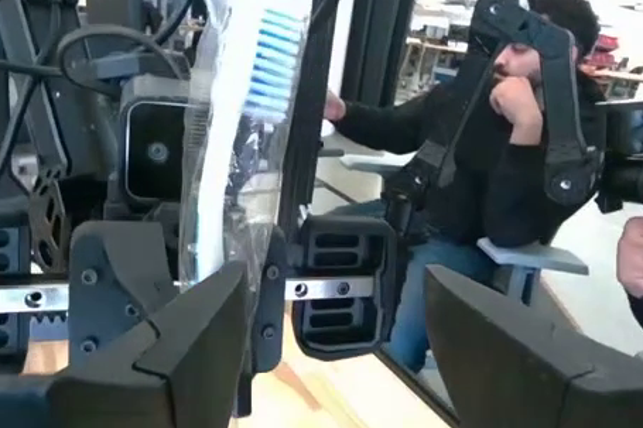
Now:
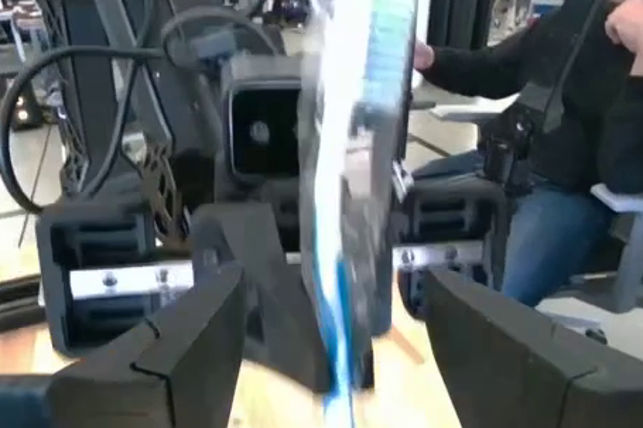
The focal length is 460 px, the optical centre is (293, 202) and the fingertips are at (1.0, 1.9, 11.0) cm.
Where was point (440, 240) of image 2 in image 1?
[333, 275]
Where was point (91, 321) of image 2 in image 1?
out of view
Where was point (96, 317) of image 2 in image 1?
out of view
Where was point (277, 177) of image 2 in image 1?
[173, 200]
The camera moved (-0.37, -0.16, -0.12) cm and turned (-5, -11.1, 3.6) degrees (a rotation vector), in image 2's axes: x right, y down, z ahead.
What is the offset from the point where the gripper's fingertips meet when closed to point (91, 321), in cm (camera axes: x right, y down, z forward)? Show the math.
Same point in image 1: out of view, so can't triangulate
Depth ~ 19.1 cm
Right of the camera = (x - centre x) * depth / focal length = (91 - 293) * 19.1 / 460 = -8.4 cm
Down from the camera = (y - centre y) * depth / focal length = (321 - 202) * 19.1 / 460 = 4.9 cm
Offset = (right, down, depth) - fingertips = (-8.4, 4.9, 19.1) - (1.0, 1.9, 11.0) = (-9.4, 3.0, 8.1) cm
Would the fingertips close on that exact spot? no
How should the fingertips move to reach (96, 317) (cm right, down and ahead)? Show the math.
Same point in image 1: out of view, so can't triangulate
Depth ~ 19.1 cm
Right of the camera = (x - centre x) * depth / focal length = (96 - 293) * 19.1 / 460 = -8.2 cm
Down from the camera = (y - centre y) * depth / focal length = (317 - 202) * 19.1 / 460 = 4.8 cm
Offset = (right, down, depth) - fingertips = (-8.2, 4.8, 19.1) - (1.0, 1.9, 11.0) = (-9.2, 2.9, 8.1) cm
Would the fingertips close on that exact spot? no
